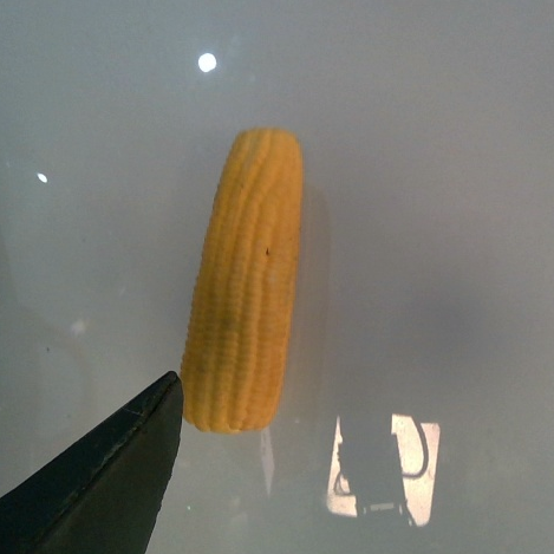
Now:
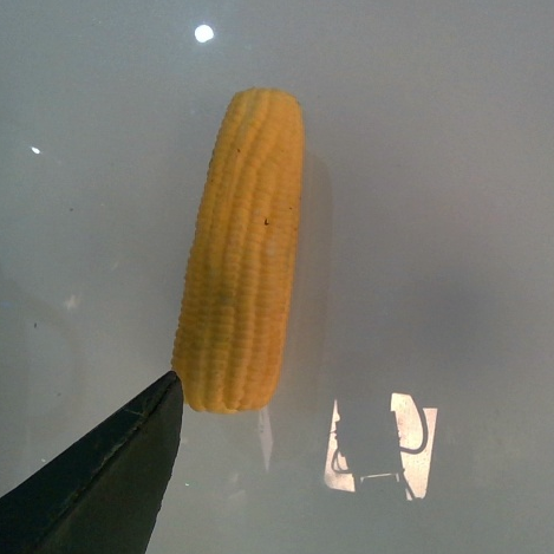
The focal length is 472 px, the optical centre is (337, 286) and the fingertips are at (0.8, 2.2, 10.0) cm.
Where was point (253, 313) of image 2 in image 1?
[255, 337]
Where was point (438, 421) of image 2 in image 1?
[439, 439]
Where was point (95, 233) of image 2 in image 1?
[104, 260]
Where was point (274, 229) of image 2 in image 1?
[275, 259]
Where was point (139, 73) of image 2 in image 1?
[147, 102]
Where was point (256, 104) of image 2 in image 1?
[259, 143]
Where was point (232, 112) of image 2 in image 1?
[236, 150]
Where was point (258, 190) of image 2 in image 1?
[260, 222]
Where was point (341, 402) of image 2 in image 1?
[343, 423]
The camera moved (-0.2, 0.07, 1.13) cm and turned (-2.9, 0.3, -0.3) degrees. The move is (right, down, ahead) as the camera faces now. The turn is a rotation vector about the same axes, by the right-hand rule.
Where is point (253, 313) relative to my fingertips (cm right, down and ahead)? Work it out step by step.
Match in image 1: (255, 337)
Lens distortion: small
With the camera's turn undone = (255, 337) rotated by (2.9, -0.3, 0.3) degrees = (253, 313)
Disparity in x = 253 − 253 = 0 px, too small to triangulate
Depth ≈ 20.3 cm
Right of the camera = (x − centre x) × depth ÷ focal length = (253 − 337) × 20.3 ÷ 472 = -3.6 cm
Down from the camera = (y − centre y) × depth ÷ focal length = (313 − 286) × 20.3 ÷ 472 = 1.2 cm
Offset = (right, down, depth) − fingertips = (-3.6, 1.2, 20.3) − (0.8, 2.2, 10.0) = (-4.4, -1.0, 10.3) cm
If I closed now, would that point be between the fingertips? no
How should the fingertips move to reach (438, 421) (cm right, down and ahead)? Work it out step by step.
Match in image 1: (439, 439)
Lens distortion: small
With the camera's turn undone = (439, 439) rotated by (2.9, -0.3, 0.3) degrees = (434, 413)
Disparity in y = 413 − 421 = -8 px, too small to triangulate
Depth ≈ 24.8 cm
Right of the camera = (x − centre x) × depth ÷ focal length = (438 − 337) × 24.8 ÷ 472 = 5.3 cm
Down from the camera = (y − centre y) × depth ÷ focal length = (421 − 286) × 24.8 ÷ 472 = 7.1 cm
Offset = (right, down, depth) − fingertips = (5.3, 7.1, 24.8) − (0.8, 2.2, 10.0) = (4.5, 4.9, 14.8) cm
If I closed now, would that point be between the fingertips? no
